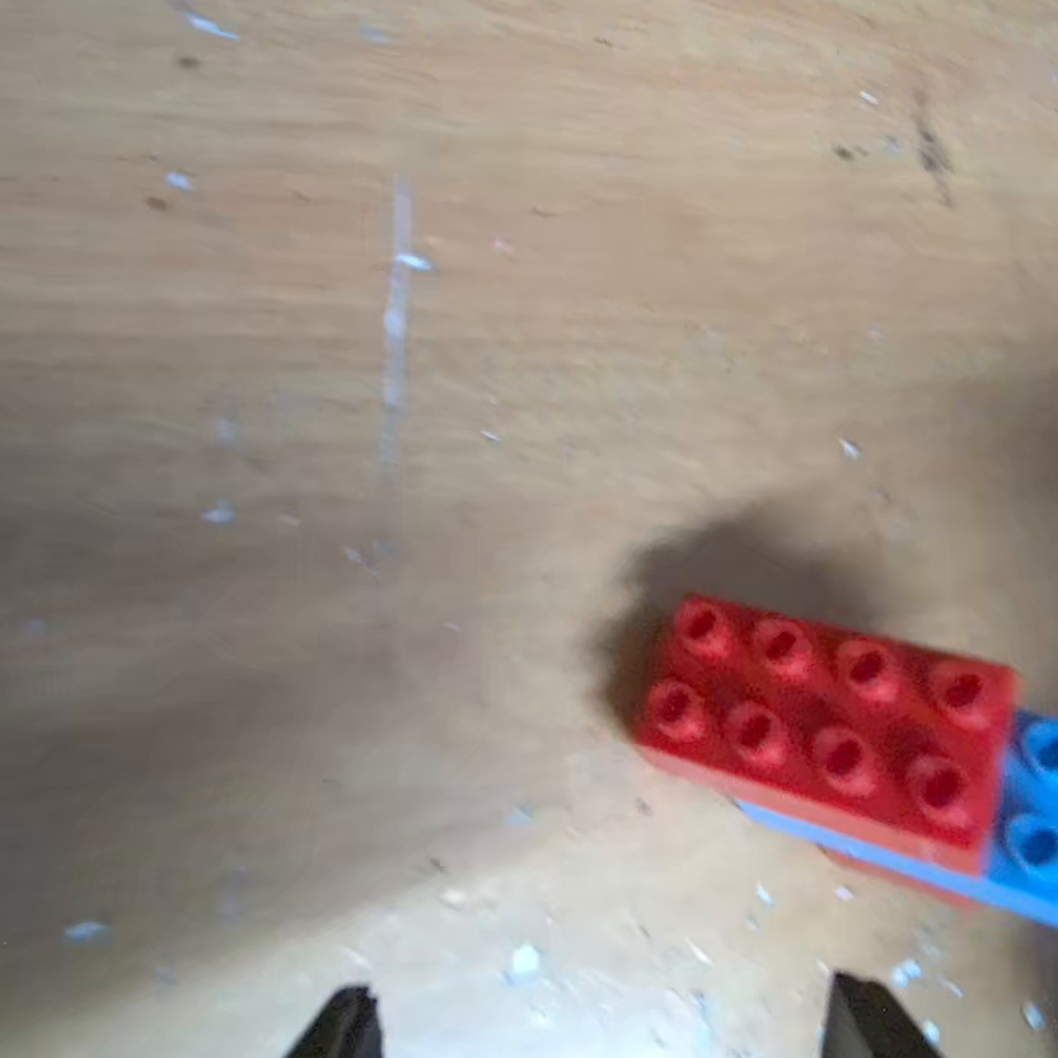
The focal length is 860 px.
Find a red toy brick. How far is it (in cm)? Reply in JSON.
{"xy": [846, 729], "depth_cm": 15.4}
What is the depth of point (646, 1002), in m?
0.174
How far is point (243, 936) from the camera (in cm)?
14.3
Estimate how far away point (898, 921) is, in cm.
20.7
